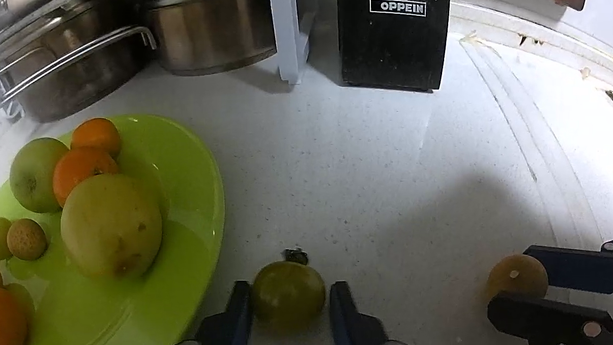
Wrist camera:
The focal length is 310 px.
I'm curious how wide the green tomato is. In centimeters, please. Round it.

3

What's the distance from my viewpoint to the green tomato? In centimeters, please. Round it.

11

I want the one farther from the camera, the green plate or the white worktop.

white worktop

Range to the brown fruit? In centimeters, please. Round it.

10

